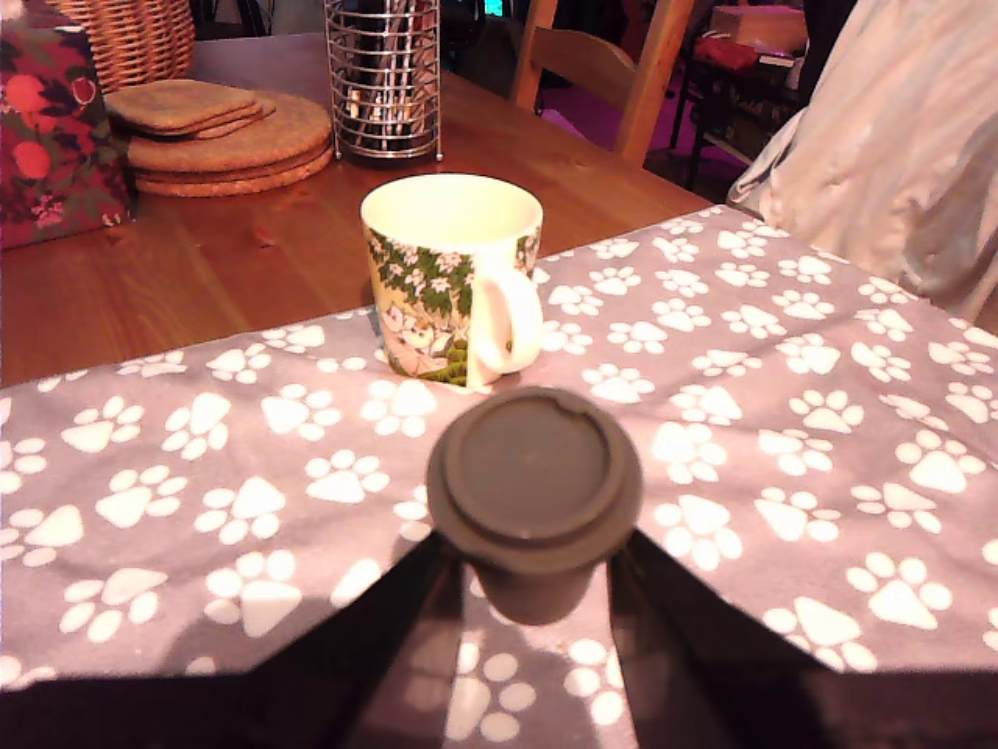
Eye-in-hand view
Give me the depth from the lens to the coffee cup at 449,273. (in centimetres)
Around 29.9 centimetres.
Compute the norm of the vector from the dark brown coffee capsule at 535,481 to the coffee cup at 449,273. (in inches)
Estimated: 7.8 inches.
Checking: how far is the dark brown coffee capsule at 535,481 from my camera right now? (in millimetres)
Close to 111 millimetres.
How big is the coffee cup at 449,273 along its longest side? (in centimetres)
10.7 centimetres end to end.
